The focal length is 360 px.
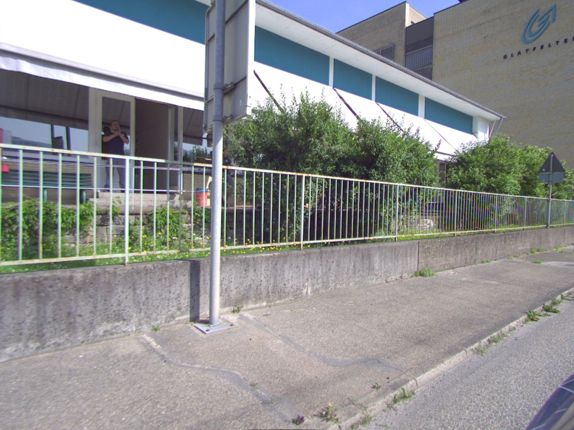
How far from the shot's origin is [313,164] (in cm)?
721

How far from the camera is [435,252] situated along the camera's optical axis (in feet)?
24.9

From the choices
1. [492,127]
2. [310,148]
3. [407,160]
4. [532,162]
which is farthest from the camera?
[492,127]

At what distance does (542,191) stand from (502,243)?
6.66 m

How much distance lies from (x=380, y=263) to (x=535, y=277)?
3.85 metres

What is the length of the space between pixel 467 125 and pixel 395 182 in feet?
61.2

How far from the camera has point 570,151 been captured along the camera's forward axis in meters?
24.8

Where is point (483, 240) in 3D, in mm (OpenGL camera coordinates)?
(5035, -633, -9169)

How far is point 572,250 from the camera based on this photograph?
12546 mm

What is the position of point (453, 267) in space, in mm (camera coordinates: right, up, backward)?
(3791, -1157, -8142)

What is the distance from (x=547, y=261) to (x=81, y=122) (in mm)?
20953

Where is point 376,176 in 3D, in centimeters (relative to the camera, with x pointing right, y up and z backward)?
(194, 80, -774)

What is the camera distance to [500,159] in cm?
1372

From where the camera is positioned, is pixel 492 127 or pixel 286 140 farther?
pixel 492 127

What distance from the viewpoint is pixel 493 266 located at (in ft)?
28.7

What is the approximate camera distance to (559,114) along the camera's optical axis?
25.3 meters

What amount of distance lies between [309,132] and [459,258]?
4739mm

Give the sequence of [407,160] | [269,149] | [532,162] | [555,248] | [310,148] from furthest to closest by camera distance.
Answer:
1. [532,162]
2. [555,248]
3. [407,160]
4. [269,149]
5. [310,148]

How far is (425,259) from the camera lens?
7349mm

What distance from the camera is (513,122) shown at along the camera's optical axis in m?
27.4

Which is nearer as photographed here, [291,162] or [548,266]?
[291,162]

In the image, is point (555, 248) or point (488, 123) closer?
point (555, 248)

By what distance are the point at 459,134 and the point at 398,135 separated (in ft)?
47.4
